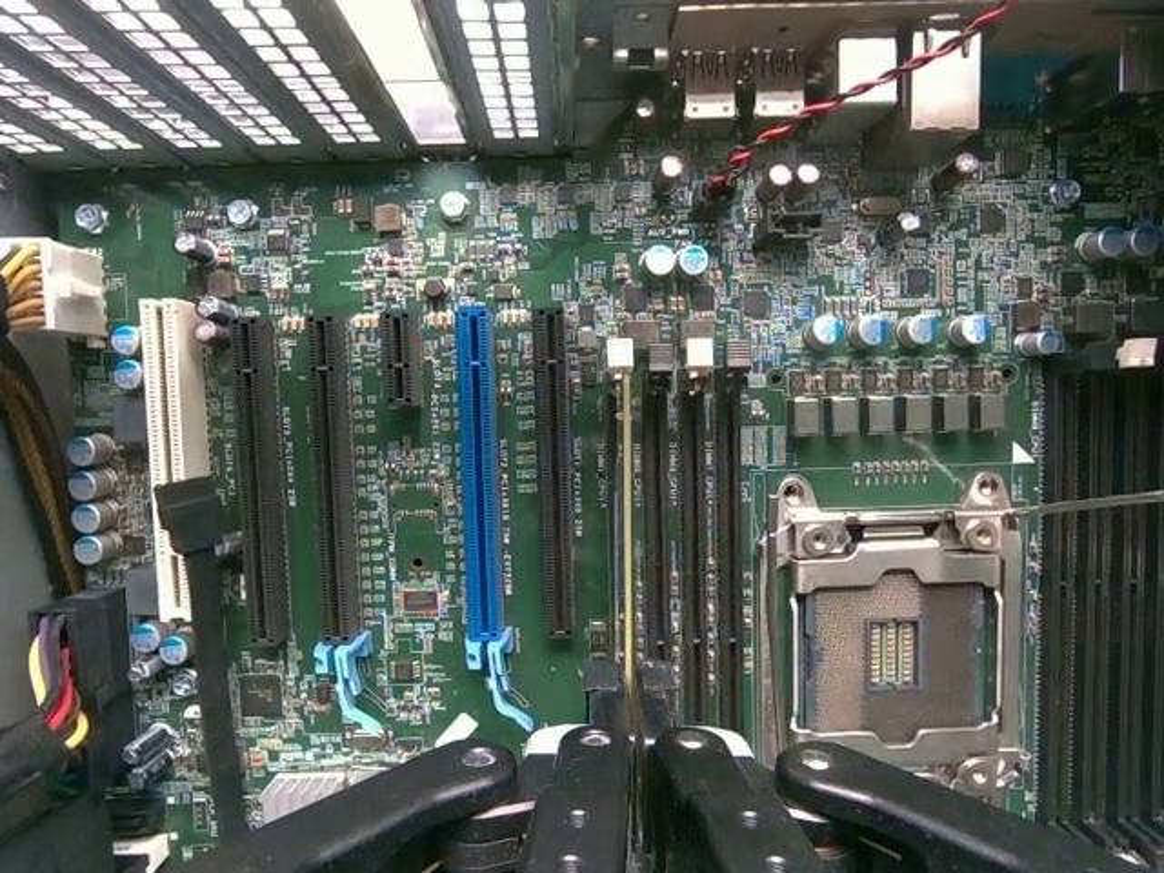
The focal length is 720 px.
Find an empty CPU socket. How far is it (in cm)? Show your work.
Location: (893, 648)
Edge pixels: (777, 625), (1021, 622)
Apparent span = √((1021 − 777)² + (625 − 622)²) = 244 px
Physical span ≈ 7.0 cm
Depth = focal length × physical span / apparent span = 720 × 7.0 / 244 = 20.7 cm
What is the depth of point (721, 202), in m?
0.183
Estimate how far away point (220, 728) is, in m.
0.199
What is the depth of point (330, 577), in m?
0.197
